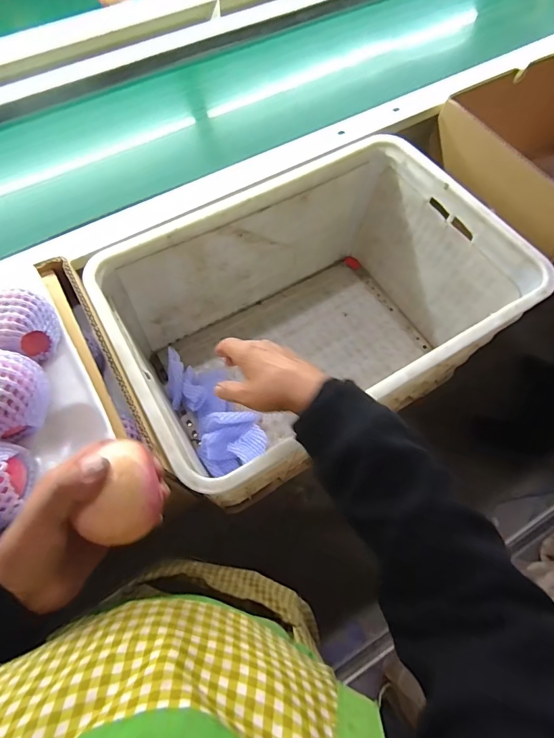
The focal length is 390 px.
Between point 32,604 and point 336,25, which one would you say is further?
point 336,25

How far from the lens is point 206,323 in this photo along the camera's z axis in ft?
2.489

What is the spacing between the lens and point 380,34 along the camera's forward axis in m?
1.363

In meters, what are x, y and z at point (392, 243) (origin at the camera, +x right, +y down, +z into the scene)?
(0.209, -0.236, 0.728)

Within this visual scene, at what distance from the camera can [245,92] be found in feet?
4.206

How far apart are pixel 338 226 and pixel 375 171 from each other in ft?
0.388

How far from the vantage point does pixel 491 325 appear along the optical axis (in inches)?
18.94

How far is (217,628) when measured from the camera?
0.772 feet

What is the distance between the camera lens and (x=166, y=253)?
0.547 metres

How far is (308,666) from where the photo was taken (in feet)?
0.803

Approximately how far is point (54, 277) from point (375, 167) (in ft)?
1.716

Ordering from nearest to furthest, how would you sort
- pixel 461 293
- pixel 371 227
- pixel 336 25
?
pixel 461 293
pixel 371 227
pixel 336 25

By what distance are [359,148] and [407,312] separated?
12.81 inches

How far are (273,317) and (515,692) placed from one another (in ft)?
2.090

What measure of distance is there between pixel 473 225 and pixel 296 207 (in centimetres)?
25.7

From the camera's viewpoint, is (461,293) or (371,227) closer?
(461,293)

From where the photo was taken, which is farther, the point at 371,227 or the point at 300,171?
the point at 371,227

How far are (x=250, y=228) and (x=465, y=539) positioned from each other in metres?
0.489

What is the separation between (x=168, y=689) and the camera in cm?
17.9

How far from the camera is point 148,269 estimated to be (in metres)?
0.556

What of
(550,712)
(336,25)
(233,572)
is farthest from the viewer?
(336,25)

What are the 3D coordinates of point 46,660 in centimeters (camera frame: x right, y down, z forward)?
(-12.1, 15.1, 20.6)

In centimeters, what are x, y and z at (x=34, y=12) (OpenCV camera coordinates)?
(-66.7, -98.5, 97.5)
